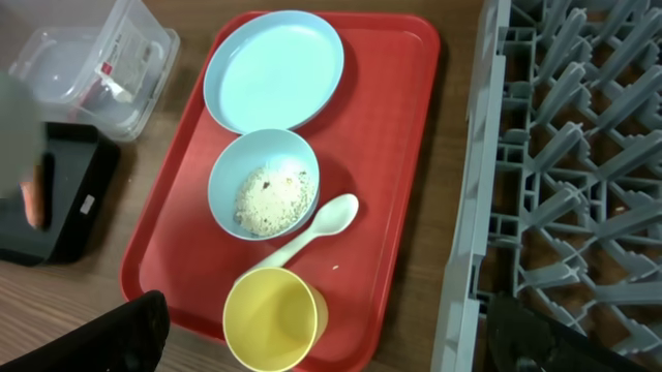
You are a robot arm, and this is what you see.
Query: In a coordinate system for this image where y increases upward, would the yellow cup get a higher y value than the rice?
A) no
B) yes
Result: A
Query: Hit the black tray near (81, 156) sideways toward the farthest side edge of the frame. Which way is that, left or right?
A) right
B) left
Result: A
